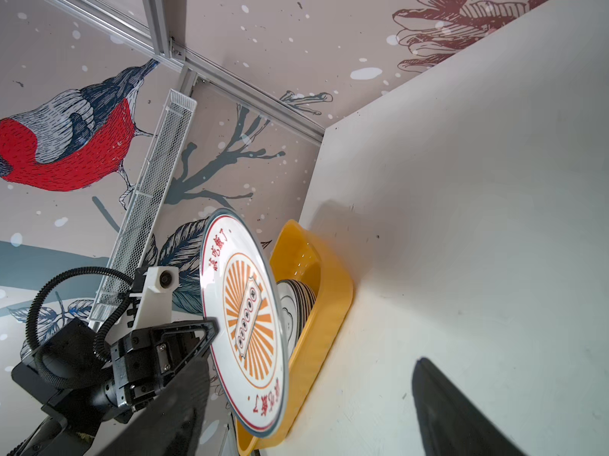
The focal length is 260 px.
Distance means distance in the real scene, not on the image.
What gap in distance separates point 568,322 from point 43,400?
0.504 m

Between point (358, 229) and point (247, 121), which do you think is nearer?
point (358, 229)

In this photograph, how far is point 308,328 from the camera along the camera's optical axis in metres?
0.355

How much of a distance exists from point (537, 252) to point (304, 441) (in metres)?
0.406

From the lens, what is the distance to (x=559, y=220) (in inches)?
7.80

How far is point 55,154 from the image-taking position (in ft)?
1.768

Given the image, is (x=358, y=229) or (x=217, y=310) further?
(x=358, y=229)

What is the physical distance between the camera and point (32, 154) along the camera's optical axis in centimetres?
52.5

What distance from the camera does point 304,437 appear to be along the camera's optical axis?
0.407 m

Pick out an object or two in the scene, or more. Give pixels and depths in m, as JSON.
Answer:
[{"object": "bin", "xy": [326, 300], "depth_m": 0.357}]

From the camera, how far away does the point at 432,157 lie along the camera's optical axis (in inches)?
13.01

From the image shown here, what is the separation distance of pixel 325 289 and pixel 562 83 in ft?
1.028

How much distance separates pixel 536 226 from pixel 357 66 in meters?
0.388

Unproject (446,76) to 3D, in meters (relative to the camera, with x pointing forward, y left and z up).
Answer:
(0.350, -0.199, 0.199)

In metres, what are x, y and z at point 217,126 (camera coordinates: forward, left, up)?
(0.654, 0.220, 0.242)

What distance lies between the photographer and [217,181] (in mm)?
664

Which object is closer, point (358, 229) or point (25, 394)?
point (358, 229)

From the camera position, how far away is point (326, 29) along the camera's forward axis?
0.416 metres
